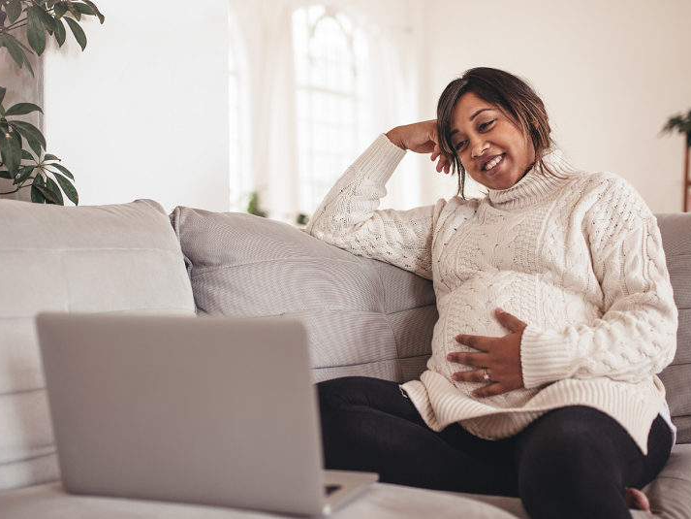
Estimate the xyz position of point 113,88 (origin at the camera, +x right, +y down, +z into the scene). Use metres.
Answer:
(-0.61, -0.45, 1.68)

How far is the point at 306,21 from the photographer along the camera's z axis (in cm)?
540

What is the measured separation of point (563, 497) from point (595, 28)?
192 inches

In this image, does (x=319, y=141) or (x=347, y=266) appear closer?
(x=347, y=266)

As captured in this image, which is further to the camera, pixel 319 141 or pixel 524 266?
pixel 319 141

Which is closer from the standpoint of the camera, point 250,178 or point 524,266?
point 524,266

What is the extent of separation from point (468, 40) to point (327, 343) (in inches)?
198

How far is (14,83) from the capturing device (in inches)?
64.6

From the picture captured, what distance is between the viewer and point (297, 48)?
17.6 feet

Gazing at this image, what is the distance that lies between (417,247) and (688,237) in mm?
570

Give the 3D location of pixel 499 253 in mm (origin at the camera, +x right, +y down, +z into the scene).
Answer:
(311, -12, 1321)

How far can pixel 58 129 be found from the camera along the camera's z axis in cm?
159

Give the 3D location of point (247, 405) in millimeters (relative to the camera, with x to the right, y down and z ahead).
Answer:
(-93, 139, 616)

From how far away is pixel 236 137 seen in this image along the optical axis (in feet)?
16.7

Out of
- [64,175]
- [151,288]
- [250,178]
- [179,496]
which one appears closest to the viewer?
[179,496]

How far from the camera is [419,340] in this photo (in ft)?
4.82

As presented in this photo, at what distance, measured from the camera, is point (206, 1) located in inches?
73.6

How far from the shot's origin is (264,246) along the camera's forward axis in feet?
4.42

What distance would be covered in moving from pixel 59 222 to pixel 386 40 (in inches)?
207

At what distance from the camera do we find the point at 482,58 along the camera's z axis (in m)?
5.66

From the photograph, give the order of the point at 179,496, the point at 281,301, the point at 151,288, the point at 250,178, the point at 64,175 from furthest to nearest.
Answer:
the point at 250,178 → the point at 64,175 → the point at 281,301 → the point at 151,288 → the point at 179,496

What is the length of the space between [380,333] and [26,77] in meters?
1.09

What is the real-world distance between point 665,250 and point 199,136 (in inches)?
48.1
